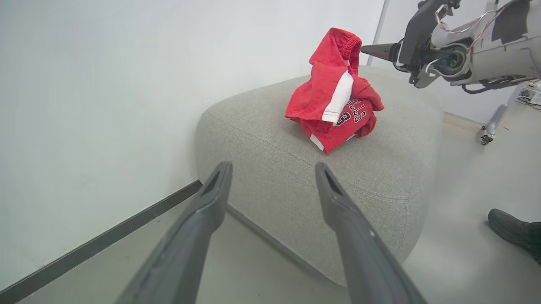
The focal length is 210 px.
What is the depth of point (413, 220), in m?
0.34
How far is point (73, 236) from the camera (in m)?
0.46
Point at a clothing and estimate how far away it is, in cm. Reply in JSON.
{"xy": [335, 102], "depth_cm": 34.3}
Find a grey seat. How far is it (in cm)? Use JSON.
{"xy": [382, 164], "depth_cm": 37.3}
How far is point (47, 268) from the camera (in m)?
0.43
